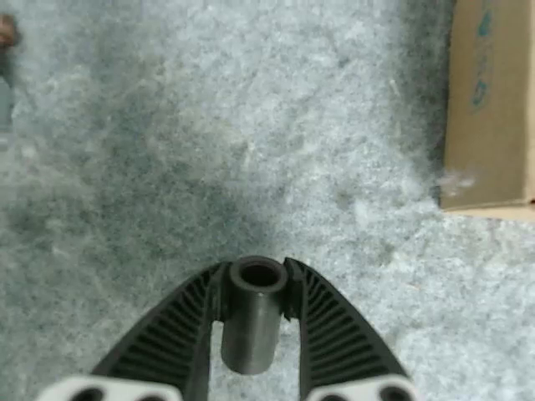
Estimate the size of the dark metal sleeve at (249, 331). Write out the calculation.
Actual size: about 3.8 cm
Endpoints: (244, 374), (259, 257)
Apparent size = sqrt((259 - 244)^2 + (374 - 257)^2) = 118 px
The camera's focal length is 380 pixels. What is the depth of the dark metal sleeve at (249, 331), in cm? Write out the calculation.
Distance from the camera = focal length * actual size / apparent size = 380 * 3.8 / 118 = 12.2 cm
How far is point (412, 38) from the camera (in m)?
0.152
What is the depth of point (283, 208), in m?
0.144
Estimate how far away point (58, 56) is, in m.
0.150
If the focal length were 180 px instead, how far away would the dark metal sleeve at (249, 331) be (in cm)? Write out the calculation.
Distance from the camera = focal length * actual size / apparent size = 180 * 3.8 / 118 = 5.8 cm
